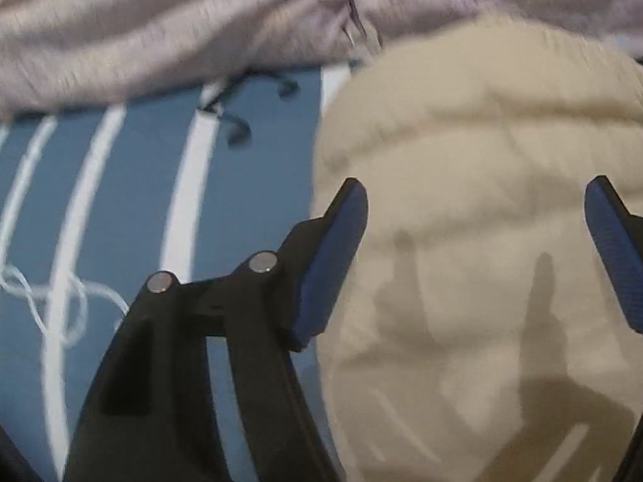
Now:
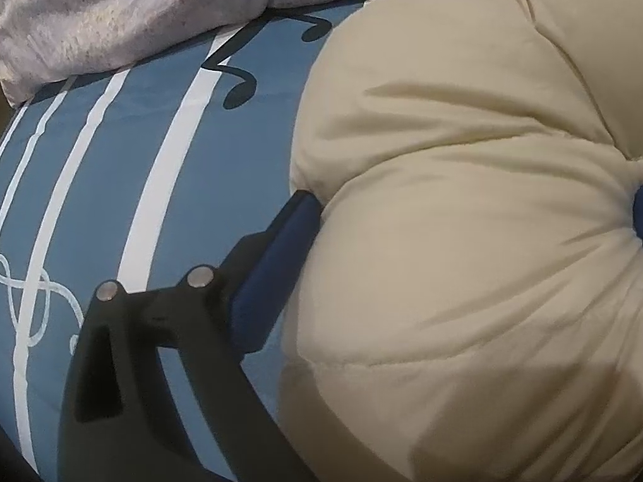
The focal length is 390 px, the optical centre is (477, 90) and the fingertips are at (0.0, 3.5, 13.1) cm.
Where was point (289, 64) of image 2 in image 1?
[273, 115]
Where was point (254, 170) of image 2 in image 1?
[264, 192]
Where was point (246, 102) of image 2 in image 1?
[246, 142]
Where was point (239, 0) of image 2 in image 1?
[224, 61]
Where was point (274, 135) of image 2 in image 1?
[276, 168]
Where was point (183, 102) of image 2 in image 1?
[190, 140]
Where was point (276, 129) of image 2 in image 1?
[277, 164]
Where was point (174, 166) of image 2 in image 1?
[195, 190]
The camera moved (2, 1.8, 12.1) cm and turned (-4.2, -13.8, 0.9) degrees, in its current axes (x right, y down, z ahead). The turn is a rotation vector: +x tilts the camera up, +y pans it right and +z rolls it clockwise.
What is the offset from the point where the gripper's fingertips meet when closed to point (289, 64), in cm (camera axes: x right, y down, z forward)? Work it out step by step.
Match in image 1: (273, 115)
Lens distortion: too large to triangulate
Estimated depth ≈ 23.2 cm
Right of the camera ≈ -12.2 cm
Down from the camera ≈ -1.6 cm
From the fingertips = (right, down, depth) - fingertips = (-12.2, -1.6, 23.2) - (0.0, 3.5, 13.1) = (-12.2, -5.1, 10.1) cm
Between the fingers? no
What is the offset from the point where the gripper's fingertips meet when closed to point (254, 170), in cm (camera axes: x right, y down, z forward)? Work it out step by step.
Match in image 1: (264, 192)
Lens distortion: large, but it has little effect on this depth
Corrected for the turn = (264, 192) rotated by (4.2, 13.8, -0.9) degrees = (377, 156)
Parallax in x = 377 - 254 = 123 px
Pixels from centre = 377 - 477 = -100 px
Depth = (focal length · move right - pixels from centre · move ahead) / parallax = (390 · 2 - (-100) · 12.1) / 123 = (780 - (-1210)) / 123 = 1990 / 123 = 16.2 cm
Right of the camera ≈ -10.7 cm
Down from the camera ≈ 3.9 cm
From the fingertips = (right, down, depth) - fingertips = (-10.7, 3.9, 16.2) - (0.0, 3.5, 13.1) = (-10.7, 0.4, 3.1) cm
Between the fingers? no
